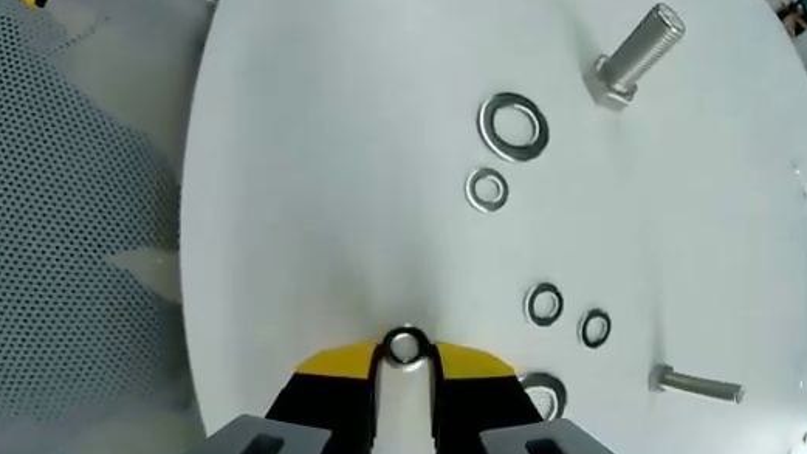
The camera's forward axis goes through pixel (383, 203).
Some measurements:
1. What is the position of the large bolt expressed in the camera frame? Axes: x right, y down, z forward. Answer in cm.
(11.6, -7.0, 10.9)
